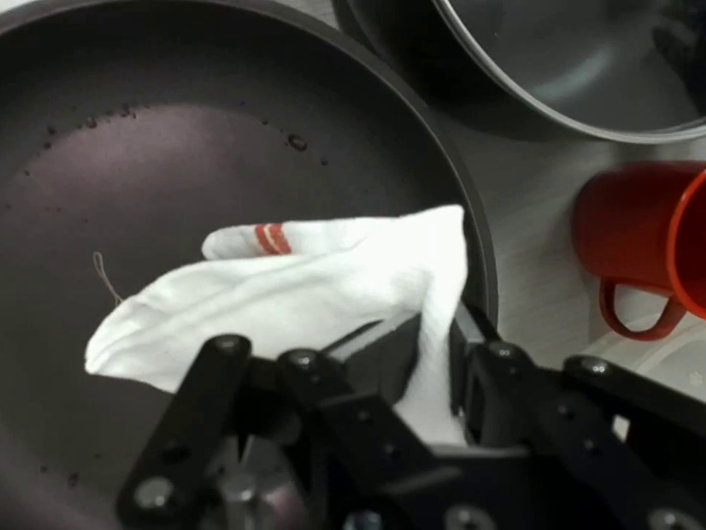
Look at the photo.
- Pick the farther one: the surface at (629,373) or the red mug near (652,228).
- the red mug near (652,228)
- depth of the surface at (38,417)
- approx. 285 mm
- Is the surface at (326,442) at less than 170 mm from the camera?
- yes
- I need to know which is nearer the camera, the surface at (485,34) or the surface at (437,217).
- the surface at (437,217)
